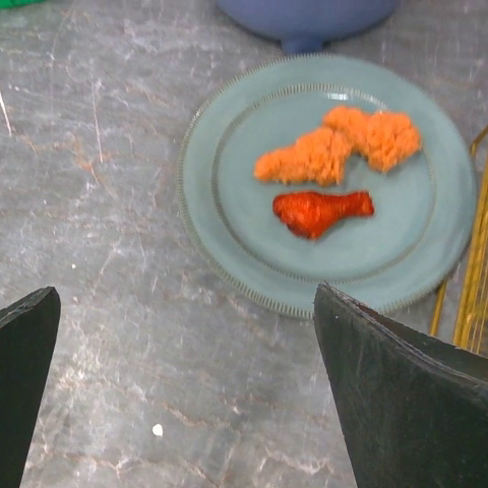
Robot self-check: advance 20 centimetres in gripper direction; still short of the plate at (383, 256)? Yes or no? -> no
How far must you still advance to be level with the food at (309, 210)? Write numbers in words. -> thirteen centimetres
I need to line up with the plate at (383, 256). How far sideways? Write numbers in words. -> right: fifteen centimetres
